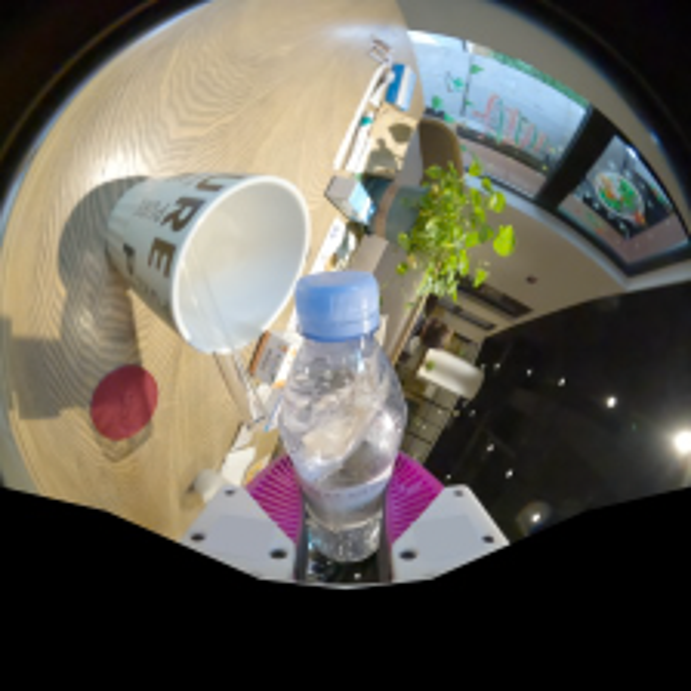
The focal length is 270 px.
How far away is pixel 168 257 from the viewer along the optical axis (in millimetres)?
78

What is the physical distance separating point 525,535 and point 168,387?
3.531m

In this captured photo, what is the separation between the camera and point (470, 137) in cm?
122.7

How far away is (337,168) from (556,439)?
3404mm

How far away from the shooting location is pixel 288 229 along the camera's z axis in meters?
0.143

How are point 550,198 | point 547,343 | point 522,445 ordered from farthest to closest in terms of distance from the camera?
point 547,343, point 522,445, point 550,198

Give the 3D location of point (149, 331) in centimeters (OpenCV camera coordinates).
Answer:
(-18.3, -1.2, 19.9)

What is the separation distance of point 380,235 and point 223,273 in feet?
1.375

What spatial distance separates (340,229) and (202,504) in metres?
0.612

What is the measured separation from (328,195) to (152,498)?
52.8cm

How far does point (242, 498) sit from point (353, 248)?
21.19 inches

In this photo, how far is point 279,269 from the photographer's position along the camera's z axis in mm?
156

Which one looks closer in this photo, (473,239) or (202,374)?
(202,374)

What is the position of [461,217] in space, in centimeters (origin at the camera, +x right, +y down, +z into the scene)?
(21.9, -24.4, 44.4)

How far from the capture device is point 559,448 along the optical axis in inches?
83.58

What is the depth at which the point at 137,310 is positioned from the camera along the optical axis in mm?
177

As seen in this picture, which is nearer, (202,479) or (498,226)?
(202,479)

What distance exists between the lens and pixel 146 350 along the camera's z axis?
0.666 feet

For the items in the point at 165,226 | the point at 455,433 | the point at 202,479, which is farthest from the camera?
the point at 455,433

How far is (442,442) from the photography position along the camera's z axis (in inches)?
217.95

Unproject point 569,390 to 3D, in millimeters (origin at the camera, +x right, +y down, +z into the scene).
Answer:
(2657, 553, 2344)

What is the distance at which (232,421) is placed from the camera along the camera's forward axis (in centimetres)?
42.1

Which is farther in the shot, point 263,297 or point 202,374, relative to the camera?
point 202,374
